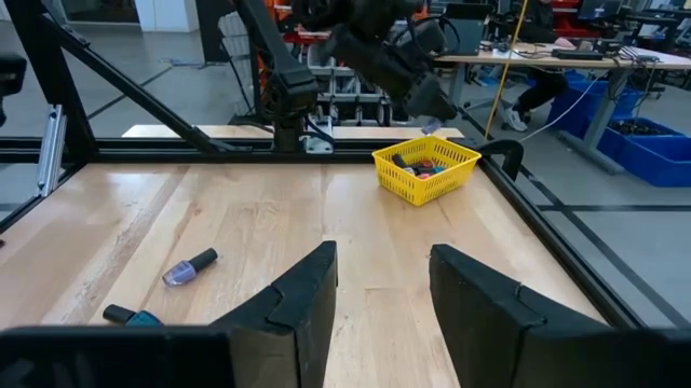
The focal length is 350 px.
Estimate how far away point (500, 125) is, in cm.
327.2
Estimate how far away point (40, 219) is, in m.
0.479
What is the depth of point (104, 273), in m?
0.397
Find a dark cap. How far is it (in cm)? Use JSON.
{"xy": [200, 262], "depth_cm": 40.0}
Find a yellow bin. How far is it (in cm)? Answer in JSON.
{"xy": [433, 149], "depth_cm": 64.6}
